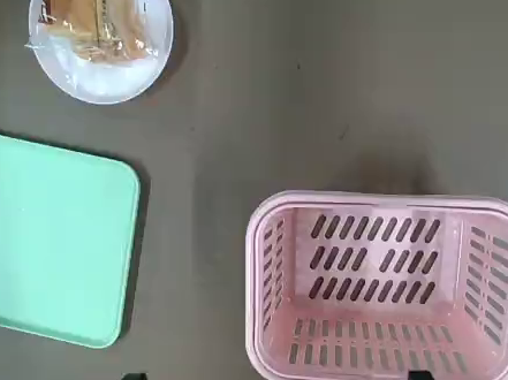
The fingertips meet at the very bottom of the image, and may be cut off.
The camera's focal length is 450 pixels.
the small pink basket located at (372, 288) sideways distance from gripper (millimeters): right: 94
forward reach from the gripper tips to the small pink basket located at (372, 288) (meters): 0.426
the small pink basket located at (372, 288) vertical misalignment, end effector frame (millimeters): down: 87
